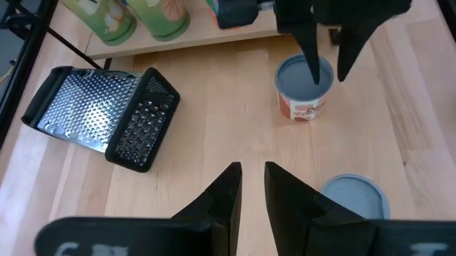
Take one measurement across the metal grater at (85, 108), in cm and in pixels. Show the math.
Actual size: about 10.3 cm
Edges: (70, 140), (104, 72)
Size in pixels = sqrt((104 - 70)^2 + (140 - 72)^2) = 76 px
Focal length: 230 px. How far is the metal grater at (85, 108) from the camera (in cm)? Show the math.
Depth = focal length * actual size / size in pixels = 230 * 10.3 / 76 = 31.2 cm
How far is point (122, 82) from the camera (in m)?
0.299
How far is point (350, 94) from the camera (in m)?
0.298
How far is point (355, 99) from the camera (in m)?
0.294
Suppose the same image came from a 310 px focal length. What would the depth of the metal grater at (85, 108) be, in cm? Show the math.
Depth = focal length * actual size / size in pixels = 310 * 10.3 / 76 = 42.0 cm
